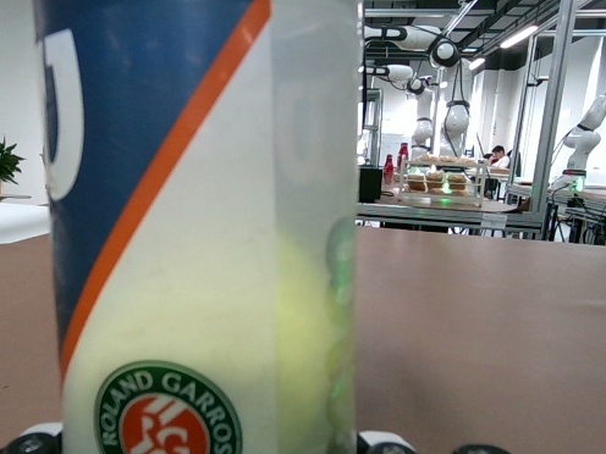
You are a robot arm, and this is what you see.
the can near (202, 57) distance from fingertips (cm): 12.6
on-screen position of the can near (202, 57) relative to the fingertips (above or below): above
